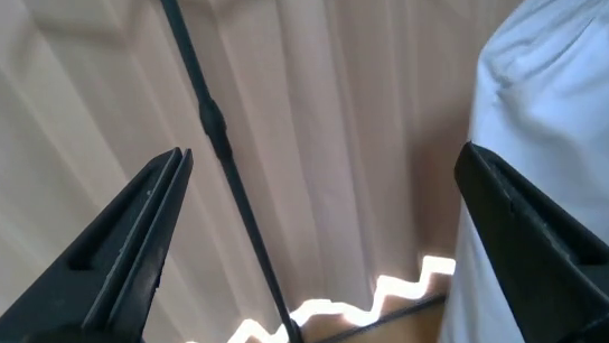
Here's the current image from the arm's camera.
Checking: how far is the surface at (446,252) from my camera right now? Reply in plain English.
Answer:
Relative to the camera, the surface at (446,252) sits at a depth of 117.6 cm.
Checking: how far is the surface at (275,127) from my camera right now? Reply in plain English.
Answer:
Relative to the camera, the surface at (275,127) sits at a depth of 82.2 cm.
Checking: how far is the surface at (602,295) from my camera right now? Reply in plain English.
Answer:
Relative to the camera, the surface at (602,295) sits at a depth of 9.1 cm.
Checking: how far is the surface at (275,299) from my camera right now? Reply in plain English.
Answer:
Relative to the camera, the surface at (275,299) sits at a depth of 80.0 cm.
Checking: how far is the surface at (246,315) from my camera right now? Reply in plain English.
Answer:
Relative to the camera, the surface at (246,315) sits at a depth of 113.0 cm.
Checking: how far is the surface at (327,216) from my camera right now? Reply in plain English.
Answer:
Relative to the camera, the surface at (327,216) sits at a depth of 93.4 cm.
